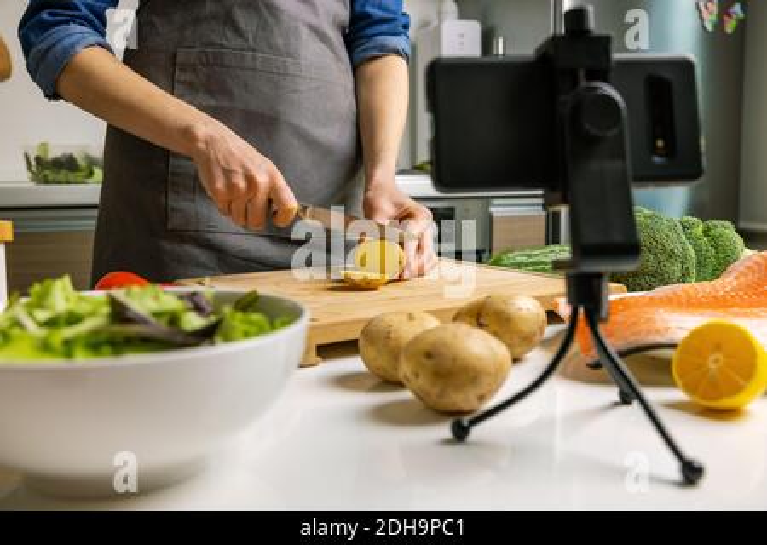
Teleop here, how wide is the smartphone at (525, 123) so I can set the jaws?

7.3 centimeters.

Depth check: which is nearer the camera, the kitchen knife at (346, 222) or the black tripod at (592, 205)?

The black tripod.

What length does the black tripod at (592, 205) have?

28.3 centimeters.

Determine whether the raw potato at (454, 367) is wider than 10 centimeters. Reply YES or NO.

NO.

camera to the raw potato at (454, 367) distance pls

74.3 centimeters.

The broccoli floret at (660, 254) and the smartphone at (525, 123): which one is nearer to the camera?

The smartphone.

